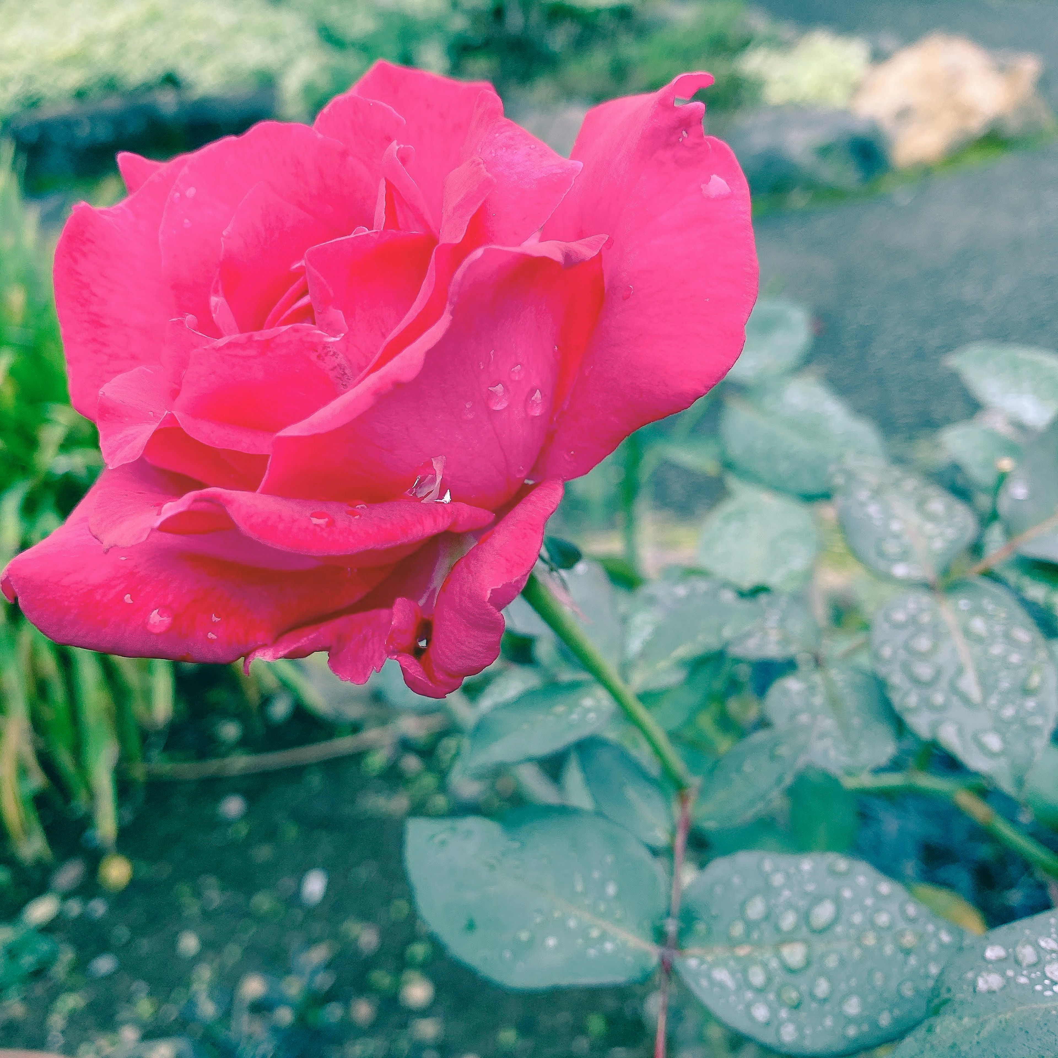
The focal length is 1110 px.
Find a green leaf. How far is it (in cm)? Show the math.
Position in the image: (537, 895)
Edge pixels: (406, 863), (658, 923)
Apparent size = √((658 - 406)² + (923 - 863)²) = 259 px
True size ≈ 3.9 cm
Depth = focal length · true size / apparent size = 1110 · 3.9 / 259 = 16.7 cm
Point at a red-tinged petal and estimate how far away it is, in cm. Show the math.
Position in the image: (654, 268)
Edge pixels: (590, 468), (686, 74)
Apparent size = √((686 - 590)² + (468 - 74)²) = 406 px
True size ≈ 4.9 cm
Depth = focal length · true size / apparent size = 1110 · 4.9 / 406 = 13.4 cm
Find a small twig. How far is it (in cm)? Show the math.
Position in the image: (299, 751)
Edge pixels: (147, 777), (448, 724)
Apparent size = √((448 - 147)² + (777 - 724)²) = 306 px
True size ≈ 10.7 cm
Depth = focal length · true size / apparent size = 1110 · 10.7 / 306 = 38.8 cm
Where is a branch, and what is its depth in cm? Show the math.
Position in the image: (606, 677)
Edge pixels: (528, 580), (691, 785)
Apparent size = √((691 - 528)² + (785 - 580)²) = 262 px
True size ≈ 3.7 cm
Depth = focal length · true size / apparent size = 1110 · 3.7 / 262 = 15.7 cm
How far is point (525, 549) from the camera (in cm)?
12.7
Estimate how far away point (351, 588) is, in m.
0.140
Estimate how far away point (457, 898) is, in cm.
16.5
